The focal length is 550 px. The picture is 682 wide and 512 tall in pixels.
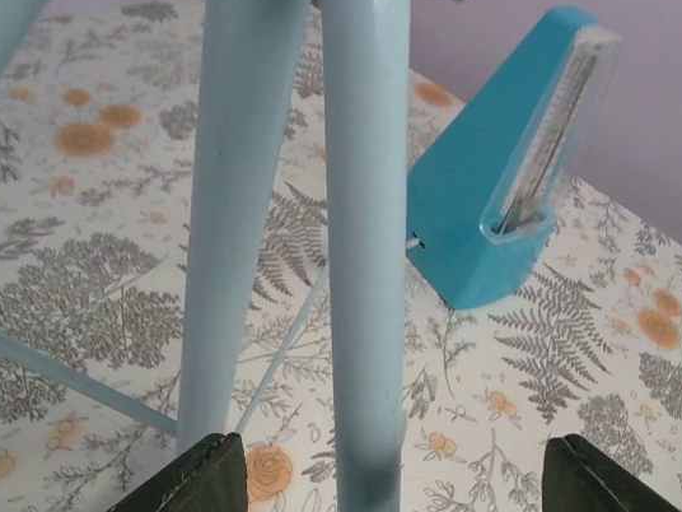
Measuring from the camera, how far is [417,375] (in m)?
0.357

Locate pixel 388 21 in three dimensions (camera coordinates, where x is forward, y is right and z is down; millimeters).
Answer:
(79, 7, -34)

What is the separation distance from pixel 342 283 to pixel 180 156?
1.247 ft

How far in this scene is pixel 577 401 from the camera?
1.224 ft

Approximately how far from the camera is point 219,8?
10.6 centimetres

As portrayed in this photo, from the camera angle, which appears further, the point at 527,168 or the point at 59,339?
the point at 527,168

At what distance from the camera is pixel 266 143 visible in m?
0.121

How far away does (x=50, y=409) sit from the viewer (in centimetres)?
28.8

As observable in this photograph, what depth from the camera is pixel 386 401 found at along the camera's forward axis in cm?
10.0

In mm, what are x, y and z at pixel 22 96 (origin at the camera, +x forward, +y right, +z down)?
(444, -244, -123)

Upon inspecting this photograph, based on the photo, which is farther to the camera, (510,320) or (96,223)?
(510,320)

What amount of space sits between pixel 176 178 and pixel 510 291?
270 mm

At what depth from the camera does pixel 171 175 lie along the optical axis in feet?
1.399

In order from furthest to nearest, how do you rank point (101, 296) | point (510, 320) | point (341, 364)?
1. point (510, 320)
2. point (101, 296)
3. point (341, 364)

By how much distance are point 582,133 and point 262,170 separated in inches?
11.75

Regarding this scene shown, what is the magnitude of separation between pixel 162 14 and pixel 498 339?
46.9cm

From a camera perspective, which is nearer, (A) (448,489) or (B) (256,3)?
(B) (256,3)

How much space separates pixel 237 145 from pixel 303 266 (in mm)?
279

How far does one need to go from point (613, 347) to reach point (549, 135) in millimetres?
189

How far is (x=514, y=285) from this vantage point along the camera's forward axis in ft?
1.396

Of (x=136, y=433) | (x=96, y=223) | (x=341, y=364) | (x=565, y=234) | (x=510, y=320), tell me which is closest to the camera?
(x=341, y=364)

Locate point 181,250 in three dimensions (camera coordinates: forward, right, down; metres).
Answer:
(0.379, -0.106, -0.004)

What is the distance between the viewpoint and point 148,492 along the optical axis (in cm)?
7.2
